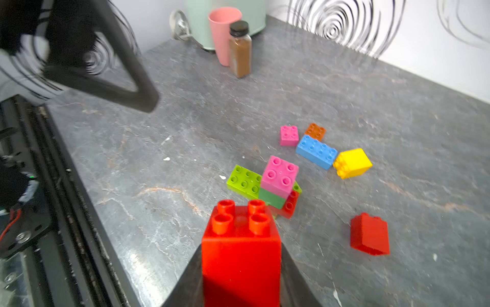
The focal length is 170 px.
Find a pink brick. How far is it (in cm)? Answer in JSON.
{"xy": [281, 171], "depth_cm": 18.3}
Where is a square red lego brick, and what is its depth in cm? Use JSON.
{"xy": [370, 240], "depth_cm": 22.1}
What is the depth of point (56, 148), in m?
0.356
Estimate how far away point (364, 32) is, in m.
0.462
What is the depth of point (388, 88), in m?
0.405
